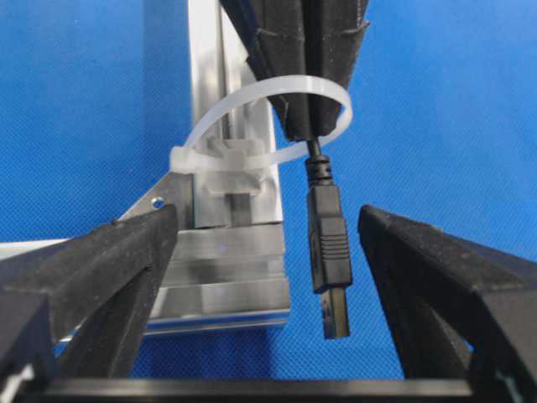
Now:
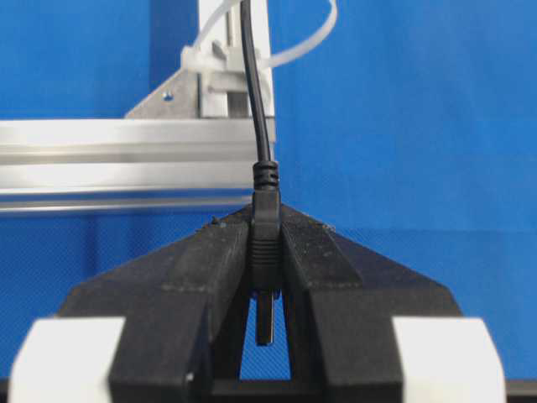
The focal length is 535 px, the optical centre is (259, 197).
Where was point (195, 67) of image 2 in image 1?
[187, 168]
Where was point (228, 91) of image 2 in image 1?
[228, 194]
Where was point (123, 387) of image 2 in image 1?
on the gripper
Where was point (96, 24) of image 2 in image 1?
[80, 114]
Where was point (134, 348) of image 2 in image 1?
on the gripper
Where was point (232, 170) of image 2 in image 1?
[235, 292]
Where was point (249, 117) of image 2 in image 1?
[253, 225]
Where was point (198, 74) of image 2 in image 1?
[191, 176]
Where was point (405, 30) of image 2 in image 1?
[432, 98]
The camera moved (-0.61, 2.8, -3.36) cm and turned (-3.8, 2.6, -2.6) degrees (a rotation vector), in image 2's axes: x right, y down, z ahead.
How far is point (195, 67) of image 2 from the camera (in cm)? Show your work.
In image 1: (187, 168)
Lens distortion: small
With the camera's turn undone = (187, 168) rotated by (3.8, -2.6, 2.6) degrees = (164, 128)
Disparity in y = 128 - 67 = 61 px
Pixels from centre = 128 - 197 = -69 px
Depth = (focal length × move down - pixels from centre × move ahead) / disparity = (535 × 2.8 - (-69) × (-3.36)) / 61 = (1498 - 231.84) / 61 = 1266.16 / 61 = 20.8 cm
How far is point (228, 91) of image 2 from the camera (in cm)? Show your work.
In image 1: (228, 194)
Lens distortion: small
With the camera's turn undone = (228, 194) rotated by (3.8, -2.6, 2.6) degrees = (204, 156)
Disparity in y = 156 - 91 = 65 px
Pixels from centre = 156 - 197 = -41 px
Depth = (focal length × move down - pixels from centre × move ahead) / disparity = (535 × 2.8 - (-41) × (-3.36)) / 65 = (1498 - 137.76) / 65 = 1360.24 / 65 = 20.9 cm
